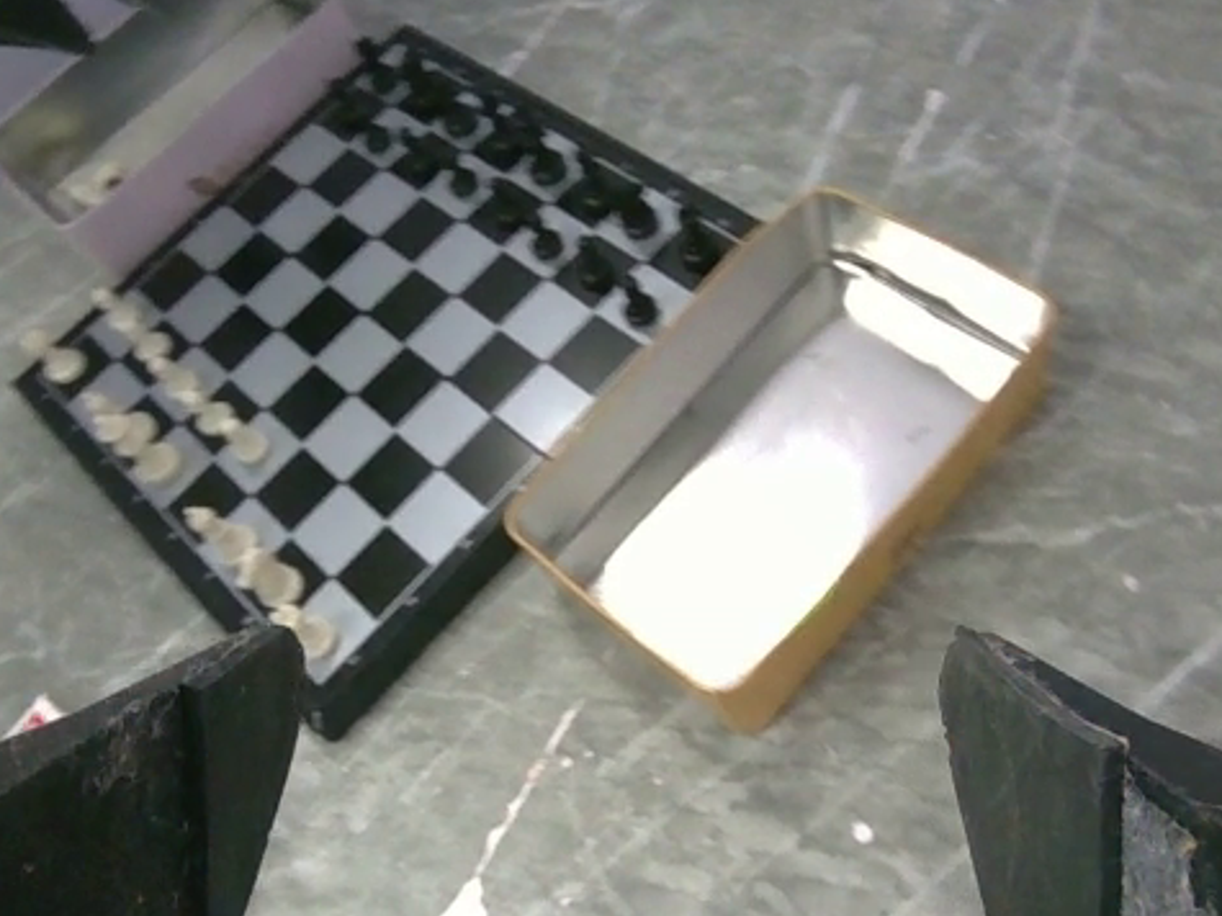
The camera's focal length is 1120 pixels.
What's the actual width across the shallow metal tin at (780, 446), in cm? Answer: Around 12.9 centimetres
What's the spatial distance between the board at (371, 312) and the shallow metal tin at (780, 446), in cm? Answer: Around 20.6 centimetres
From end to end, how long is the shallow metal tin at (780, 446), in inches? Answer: Around 7.6 inches
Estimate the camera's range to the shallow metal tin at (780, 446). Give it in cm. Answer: Around 45.3 centimetres
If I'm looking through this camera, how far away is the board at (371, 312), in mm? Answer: Around 519 millimetres
